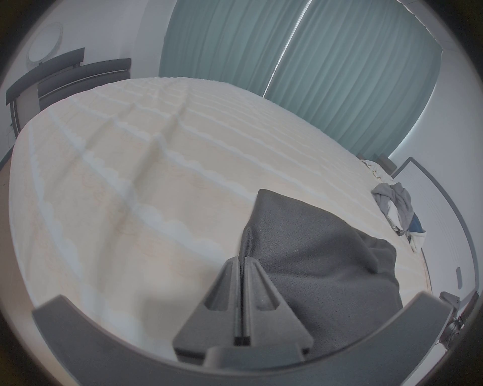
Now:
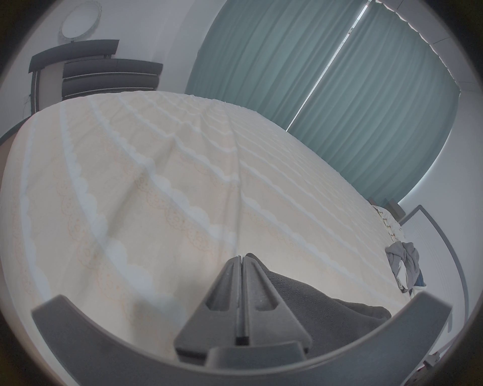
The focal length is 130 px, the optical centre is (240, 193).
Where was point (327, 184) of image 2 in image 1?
[294, 130]
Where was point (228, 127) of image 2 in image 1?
[186, 92]
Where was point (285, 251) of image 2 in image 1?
[212, 152]
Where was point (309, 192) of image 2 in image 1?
[262, 129]
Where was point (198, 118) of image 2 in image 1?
[158, 90]
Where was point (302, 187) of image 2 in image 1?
[254, 125]
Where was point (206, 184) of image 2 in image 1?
[152, 121]
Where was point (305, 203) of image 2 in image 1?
[252, 133]
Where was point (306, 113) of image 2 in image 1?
[280, 78]
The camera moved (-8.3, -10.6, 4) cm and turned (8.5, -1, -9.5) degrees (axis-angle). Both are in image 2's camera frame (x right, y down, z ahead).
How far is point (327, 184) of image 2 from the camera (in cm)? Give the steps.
Match in image 1: (294, 130)
Lens distortion: too large to triangulate
Depth by eye ≈ 45.0 cm
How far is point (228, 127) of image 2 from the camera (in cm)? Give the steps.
Match in image 1: (186, 92)
Lens distortion: too large to triangulate
Depth by eye ≈ 34.6 cm
